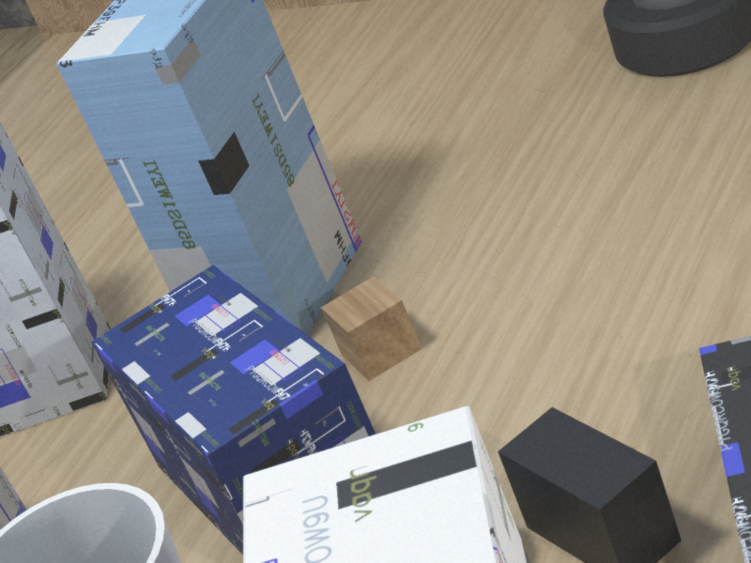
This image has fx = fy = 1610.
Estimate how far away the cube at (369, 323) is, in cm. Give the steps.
True size ≈ 4.2 cm
Edges: (349, 290), (394, 365)
Apparent size = √((394 − 349)² + (365 − 290)²) = 87 px
Depth = focal length × true size / apparent size = 1610 × 4.2 / 87 = 77.7 cm
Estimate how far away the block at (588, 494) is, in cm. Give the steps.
True size ≈ 7.7 cm
Edges: (500, 449), (679, 542)
Apparent size = √((679 − 500)² + (542 − 449)²) = 202 px
Depth = focal length × true size / apparent size = 1610 × 7.7 / 202 = 61.4 cm
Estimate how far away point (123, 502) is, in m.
0.59
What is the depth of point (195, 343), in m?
0.69
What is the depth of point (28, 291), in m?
0.79
